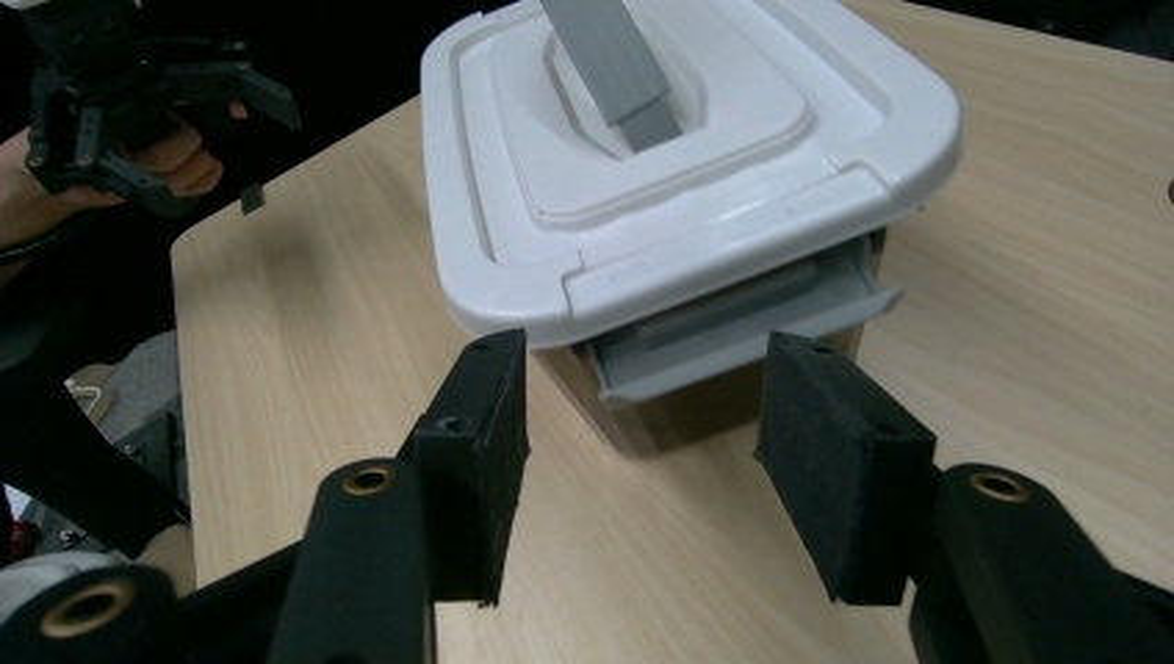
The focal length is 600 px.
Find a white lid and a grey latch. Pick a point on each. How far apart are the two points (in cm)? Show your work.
White lid: pixel (588, 233), depth ≈ 19.2 cm
Grey latch: pixel (596, 31), depth ≈ 20.6 cm
Offset across the image ≈ 7.2 cm
Depth offset = 20.6 − 19.2 = 1.4 cm
Total distance = √(offset across the image² + depth offset²) = √(7.2² + 1.4²) = 7.3 cm
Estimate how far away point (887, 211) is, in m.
0.162
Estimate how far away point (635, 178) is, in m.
0.194
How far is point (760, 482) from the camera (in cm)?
25.8
